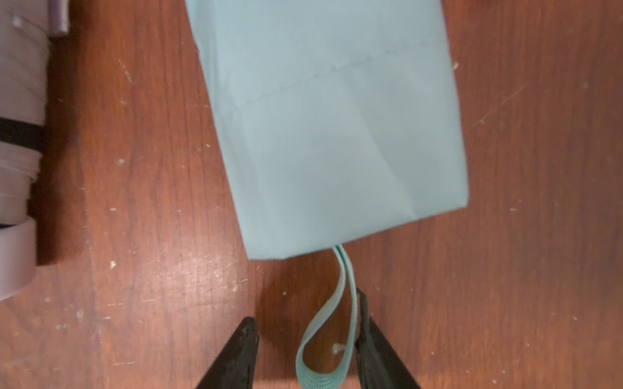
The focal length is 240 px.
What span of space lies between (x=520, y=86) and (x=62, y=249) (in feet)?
0.635

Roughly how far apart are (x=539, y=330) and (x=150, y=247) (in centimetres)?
17.4

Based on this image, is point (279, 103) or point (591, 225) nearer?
point (279, 103)

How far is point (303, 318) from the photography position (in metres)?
0.101

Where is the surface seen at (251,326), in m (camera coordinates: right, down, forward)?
(-0.022, 0.045, 0.087)

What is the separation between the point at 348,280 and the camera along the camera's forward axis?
0.100 m

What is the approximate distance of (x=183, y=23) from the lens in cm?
8.7

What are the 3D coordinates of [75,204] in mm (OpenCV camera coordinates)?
(-92, 4, 93)

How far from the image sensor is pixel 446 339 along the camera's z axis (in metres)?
0.105

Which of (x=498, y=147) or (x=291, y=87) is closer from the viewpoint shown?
(x=291, y=87)

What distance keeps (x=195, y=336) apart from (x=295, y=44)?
0.366ft

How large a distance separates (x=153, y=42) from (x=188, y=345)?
0.113 m

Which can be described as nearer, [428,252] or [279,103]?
[279,103]

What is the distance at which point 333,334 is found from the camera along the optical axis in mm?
102

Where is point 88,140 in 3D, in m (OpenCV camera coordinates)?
(-0.085, -0.019, 0.090)

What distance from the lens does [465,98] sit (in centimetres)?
9.5

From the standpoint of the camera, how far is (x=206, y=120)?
9.2 cm

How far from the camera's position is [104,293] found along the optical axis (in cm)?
9.7

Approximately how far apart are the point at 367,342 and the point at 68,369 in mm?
126

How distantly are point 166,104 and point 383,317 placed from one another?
0.391 feet

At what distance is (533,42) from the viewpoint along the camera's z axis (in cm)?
9.5
